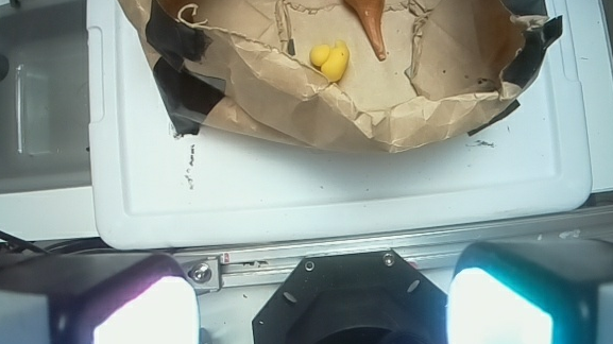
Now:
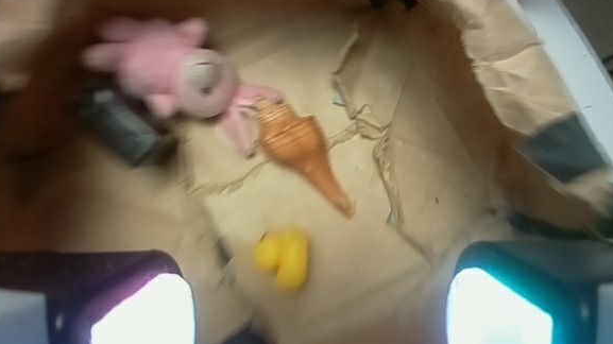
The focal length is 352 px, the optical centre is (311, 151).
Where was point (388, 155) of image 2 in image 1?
[422, 28]
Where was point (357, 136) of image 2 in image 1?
[406, 10]
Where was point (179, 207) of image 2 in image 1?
[271, 10]
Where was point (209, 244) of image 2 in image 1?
[285, 38]
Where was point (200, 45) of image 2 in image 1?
out of view
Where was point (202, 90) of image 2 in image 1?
out of view
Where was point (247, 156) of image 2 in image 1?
out of view
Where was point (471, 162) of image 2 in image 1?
[478, 55]
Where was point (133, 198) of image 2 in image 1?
out of view
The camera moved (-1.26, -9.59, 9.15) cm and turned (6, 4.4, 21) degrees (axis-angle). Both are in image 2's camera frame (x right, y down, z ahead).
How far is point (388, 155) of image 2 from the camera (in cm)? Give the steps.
Same point in image 1: (422, 28)
Lens distortion: small
Corrected for the turn = (422, 28) rotated by (-6, -4.4, -21) degrees = (348, 44)
Parallax in y = 44 - 155 = -111 px
Pixels from centre = 44 - 151 = -107 px
Depth = (focal length * move down - pixels from centre * move ahead) / parallax = (352 * (-9.59) - (-107) * 9.15) / (-111) = (-3375.68 - (-979.05)) / (-111) = -2396.63 / (-111) = 21.6 cm
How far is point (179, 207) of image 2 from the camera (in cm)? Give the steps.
Same point in image 1: (271, 10)
Lens distortion: small
Corrected for the turn = (271, 10) rotated by (-6, -4.4, -21) degrees = (205, 76)
Parallax in y = 76 - 207 = -131 px
Pixels from centre = 76 - 151 = -75 px
Depth = (focal length * move down - pixels from centre * move ahead) / parallax = (352 * (-9.59) - (-75) * 9.15) / (-131) = (-3375.68 - (-686.25)) / (-131) = -2689.43 / (-131) = 20.5 cm
